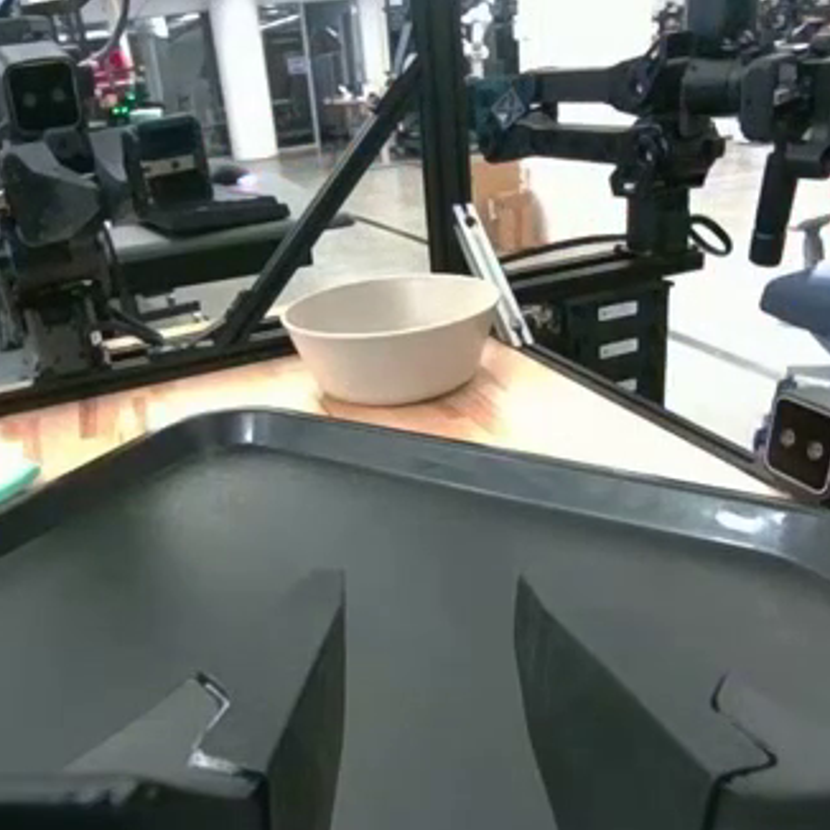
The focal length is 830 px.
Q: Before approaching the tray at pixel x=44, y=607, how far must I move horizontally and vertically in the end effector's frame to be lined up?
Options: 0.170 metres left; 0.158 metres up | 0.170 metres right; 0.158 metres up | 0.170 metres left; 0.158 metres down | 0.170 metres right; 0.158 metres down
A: 0.170 metres left; 0.158 metres down
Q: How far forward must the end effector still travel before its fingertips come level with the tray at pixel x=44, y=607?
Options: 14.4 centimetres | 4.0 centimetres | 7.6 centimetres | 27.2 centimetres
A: 27.2 centimetres
